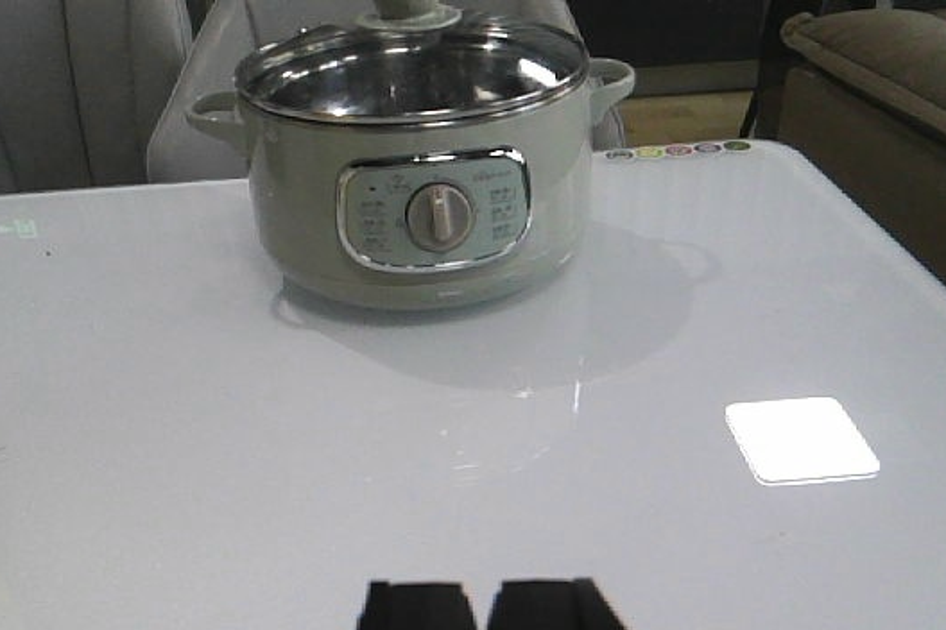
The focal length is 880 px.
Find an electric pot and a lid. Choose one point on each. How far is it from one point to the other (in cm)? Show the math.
Electric pot: at (416, 147), depth ≈ 52.2 cm
Lid: at (464, 88), depth ≈ 55.9 cm
Difference in the image plane ≈ 5.6 cm
Depth difference = 55.9 - 52.2 = 3.7 cm
Distance = √(difference in the image plane² + depth difference²) = √(5.6² + 3.7²) = 6.7 cm
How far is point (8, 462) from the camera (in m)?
0.502
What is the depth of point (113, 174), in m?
1.488
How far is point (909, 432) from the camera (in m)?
0.490
